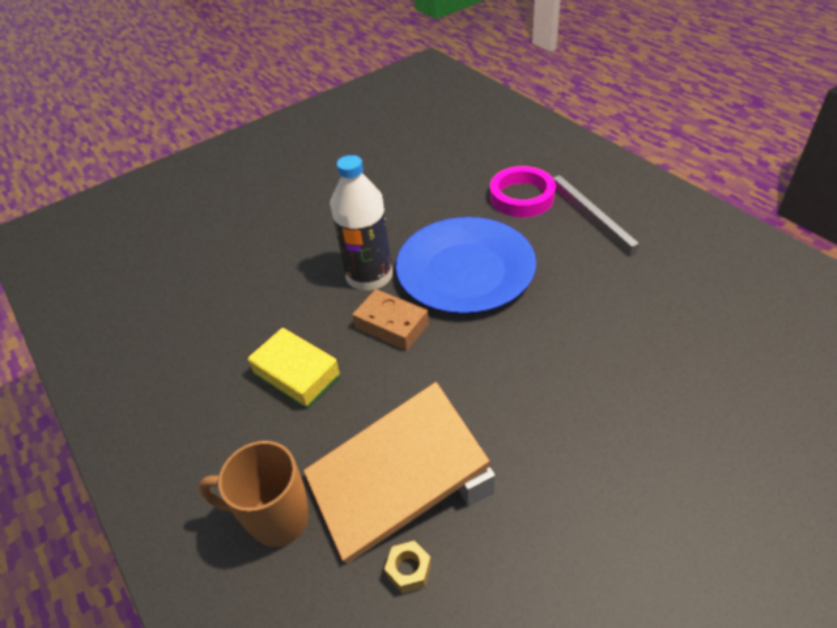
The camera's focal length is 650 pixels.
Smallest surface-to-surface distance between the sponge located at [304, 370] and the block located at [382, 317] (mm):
71 mm
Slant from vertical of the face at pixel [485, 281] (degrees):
90 degrees
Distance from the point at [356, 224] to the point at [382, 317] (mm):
123 mm
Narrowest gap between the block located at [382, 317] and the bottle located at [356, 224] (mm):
27 mm
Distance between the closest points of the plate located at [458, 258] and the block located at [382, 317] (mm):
13 mm
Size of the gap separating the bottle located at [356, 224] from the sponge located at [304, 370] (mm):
128 mm
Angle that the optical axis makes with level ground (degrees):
47 degrees
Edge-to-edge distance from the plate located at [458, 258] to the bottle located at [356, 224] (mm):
8 mm
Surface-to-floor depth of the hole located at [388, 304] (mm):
4 mm
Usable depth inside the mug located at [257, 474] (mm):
88 mm
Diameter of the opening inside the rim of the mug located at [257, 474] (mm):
68 mm
